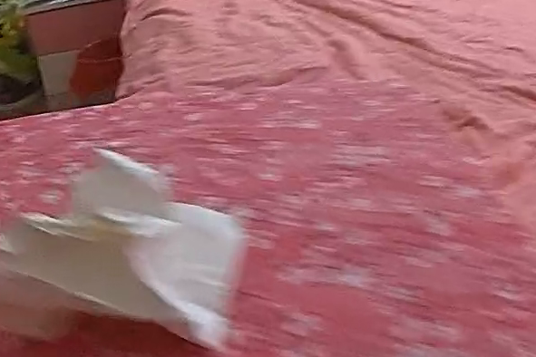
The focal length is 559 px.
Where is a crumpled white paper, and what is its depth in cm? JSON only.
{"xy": [118, 261], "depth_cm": 20.8}
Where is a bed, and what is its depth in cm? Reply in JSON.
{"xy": [445, 63], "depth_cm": 108.1}
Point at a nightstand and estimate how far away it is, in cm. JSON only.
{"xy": [73, 26], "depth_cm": 191.1}
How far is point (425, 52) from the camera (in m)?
1.14
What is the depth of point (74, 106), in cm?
205.9
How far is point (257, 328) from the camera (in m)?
0.24
